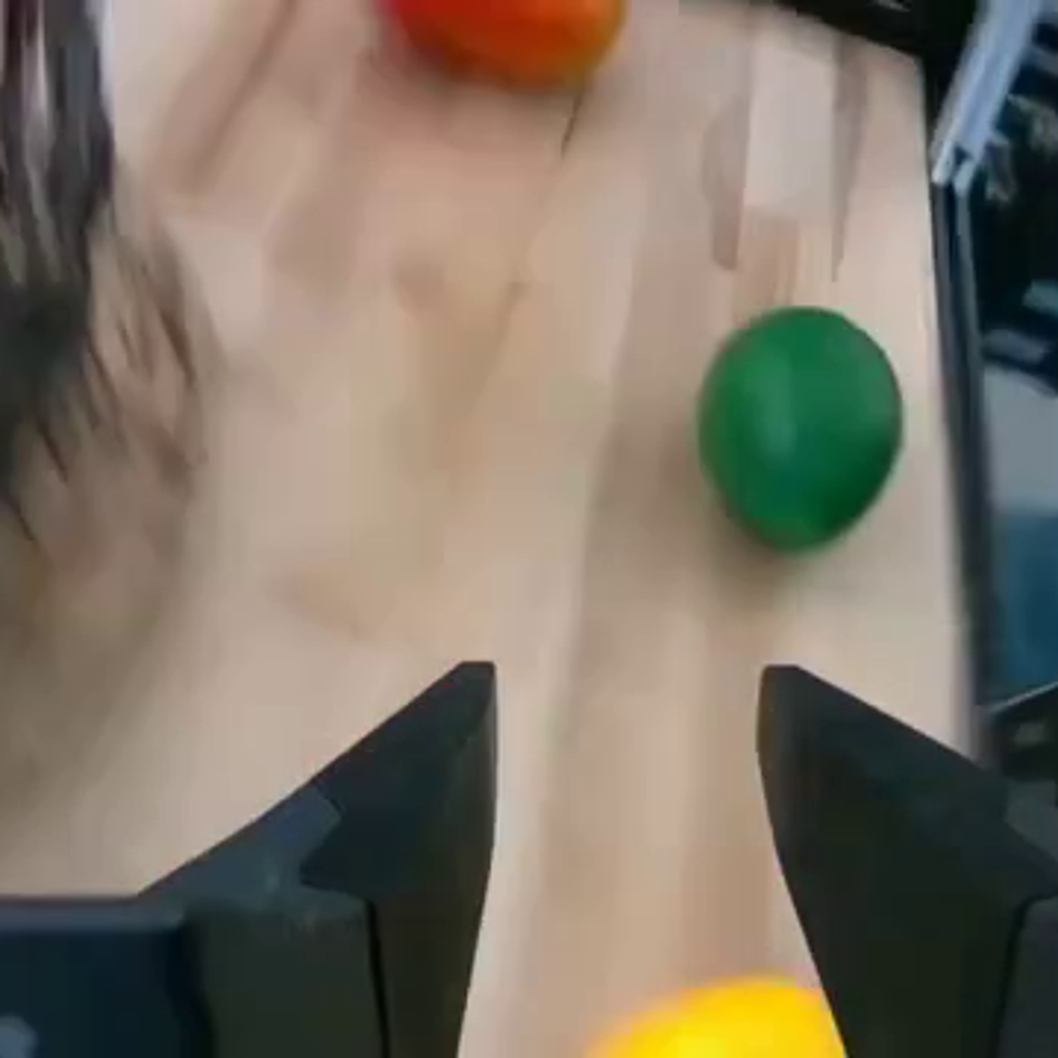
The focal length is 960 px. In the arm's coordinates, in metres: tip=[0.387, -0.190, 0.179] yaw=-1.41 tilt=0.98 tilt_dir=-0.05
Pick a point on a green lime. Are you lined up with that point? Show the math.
Green lime: pixel (803, 401)
Going straight down, the gripper lands at: (400, 965)
Offset right in the image: about 0.101 m
Offset up in the image: about 0.155 m
Image right, in the arm's axes = (cos(yaw), sin(yaw)) = (cos(-1.41), sin(-1.41)) = (0.160, -0.987)
Image up, in the arm's axes = (-sin(yaw), cos(yaw)) = (0.987, 0.160)
Move = offset right * image right + offset up * image up = 0.101 * (0.160, -0.987) + 0.155 * (0.987, 0.160) = (0.169, -0.075) m
New position = tip + move = (0.387, -0.190) + (0.169, -0.075) = (0.556, -0.265) m
Distance to move = sqrt(0.169^2 + (-0.075)^2) = 0.185 m
Lined up (within 0.02 m)? 0.185 >= 0.02, so no
